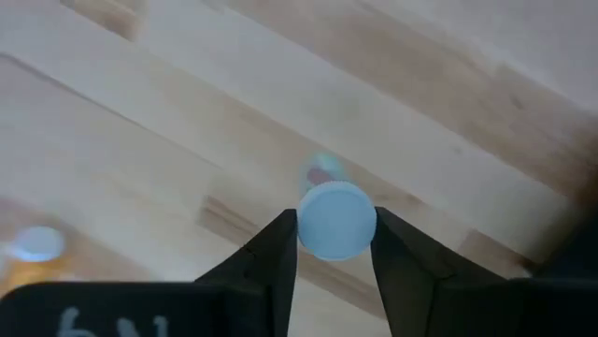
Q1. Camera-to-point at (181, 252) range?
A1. about 8.4 inches

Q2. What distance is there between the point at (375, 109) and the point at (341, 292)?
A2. about 5.0 inches

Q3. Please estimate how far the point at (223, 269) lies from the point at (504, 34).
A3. about 7.2 inches

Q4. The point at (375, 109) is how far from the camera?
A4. about 6.9 inches

